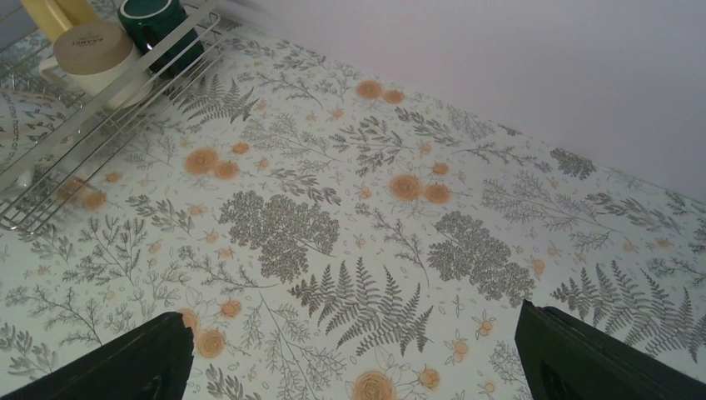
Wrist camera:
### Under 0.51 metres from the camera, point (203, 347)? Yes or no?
Yes.

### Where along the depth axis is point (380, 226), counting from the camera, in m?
It's roughly 0.434 metres from the lens.

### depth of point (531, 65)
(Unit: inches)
It's roughly 16.3 inches from the lens.

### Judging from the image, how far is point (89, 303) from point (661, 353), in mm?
Roughly 607 millimetres in a straight line.

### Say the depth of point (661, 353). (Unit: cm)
About 35.5 centimetres.

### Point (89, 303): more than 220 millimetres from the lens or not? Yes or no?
Yes.

